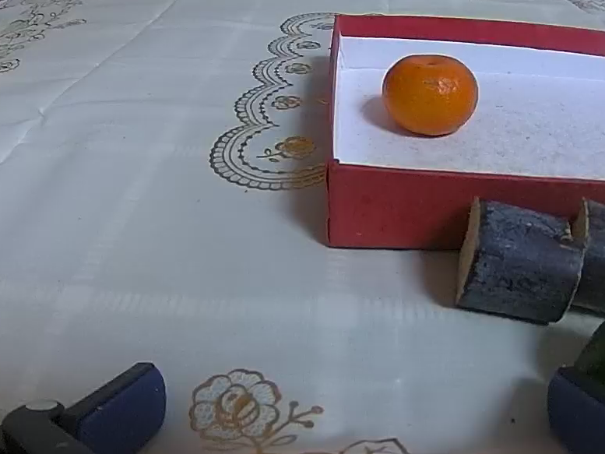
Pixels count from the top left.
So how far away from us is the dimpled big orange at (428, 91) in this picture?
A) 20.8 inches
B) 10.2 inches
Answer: B
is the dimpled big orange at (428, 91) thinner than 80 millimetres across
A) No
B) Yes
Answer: B
